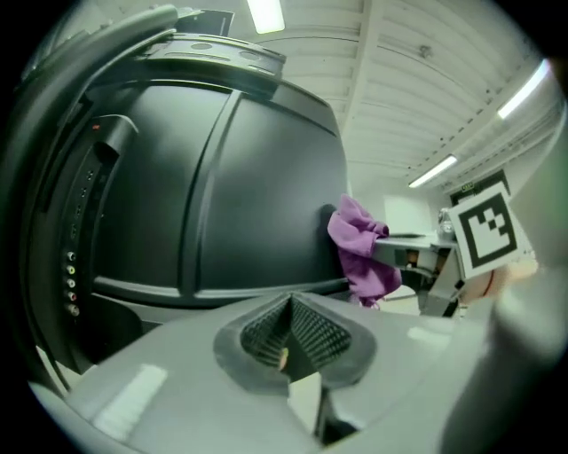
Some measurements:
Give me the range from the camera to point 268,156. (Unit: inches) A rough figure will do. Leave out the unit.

7

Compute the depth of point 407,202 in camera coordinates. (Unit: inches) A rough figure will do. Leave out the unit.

98

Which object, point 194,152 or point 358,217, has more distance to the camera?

point 358,217

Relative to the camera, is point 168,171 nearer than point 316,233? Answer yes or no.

Yes

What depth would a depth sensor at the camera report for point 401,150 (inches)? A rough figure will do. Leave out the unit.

68

